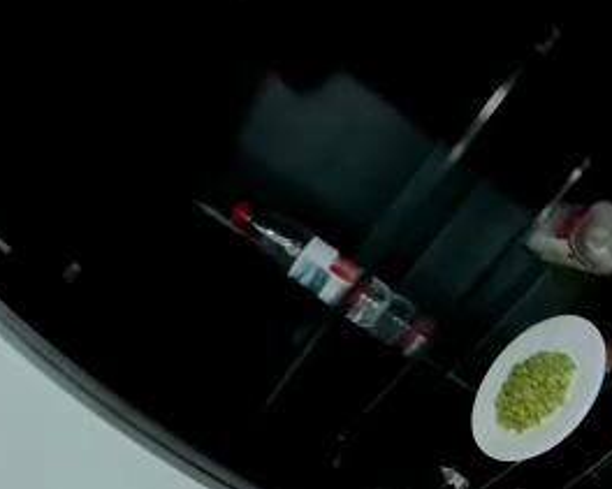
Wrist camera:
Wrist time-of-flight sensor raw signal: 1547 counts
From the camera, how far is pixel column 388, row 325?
16.6 inches.
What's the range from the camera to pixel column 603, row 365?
8.1 inches.
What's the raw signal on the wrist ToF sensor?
1547 counts
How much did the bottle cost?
I can't tell the price of the bottle from a photo.
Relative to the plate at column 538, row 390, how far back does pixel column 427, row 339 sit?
6.7 inches.
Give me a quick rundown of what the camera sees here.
The view is mostly a very dark, shiny surface with a clear plastic bottle lying near the middle. On the right there's a white dish holding a pile of small green pieces, with a whitish and red container above it. A pale area with a curved dark edge shows in the lower left corner.
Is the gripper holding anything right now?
I can't see the gripper holding or touching anything in this view.
